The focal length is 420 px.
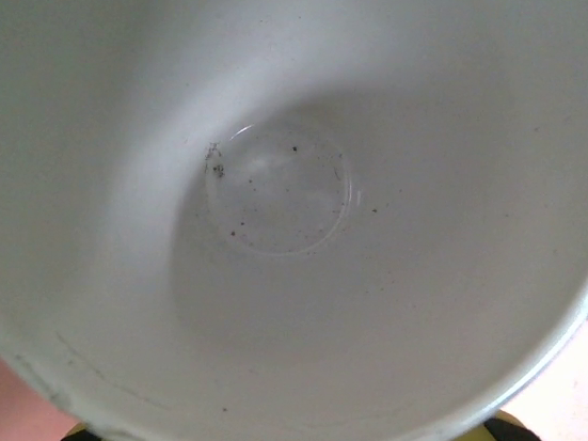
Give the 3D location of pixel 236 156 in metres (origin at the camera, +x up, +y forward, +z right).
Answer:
(0.022, 0.140, -0.019)

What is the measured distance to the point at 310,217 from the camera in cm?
14.2

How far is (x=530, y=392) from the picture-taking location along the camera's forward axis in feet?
0.496

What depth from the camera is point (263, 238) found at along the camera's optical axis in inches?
5.55

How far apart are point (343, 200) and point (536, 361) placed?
0.097 m

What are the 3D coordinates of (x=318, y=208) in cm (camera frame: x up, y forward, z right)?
(0.4, 14.1, 0.8)

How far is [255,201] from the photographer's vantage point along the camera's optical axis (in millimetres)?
141

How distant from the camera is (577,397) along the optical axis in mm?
152

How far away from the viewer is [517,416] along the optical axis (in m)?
0.151

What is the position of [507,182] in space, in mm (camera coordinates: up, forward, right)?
(7, 72, 37)

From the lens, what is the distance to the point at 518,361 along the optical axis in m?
0.047

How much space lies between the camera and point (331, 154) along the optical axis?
0.458 ft

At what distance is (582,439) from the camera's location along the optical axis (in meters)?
0.151
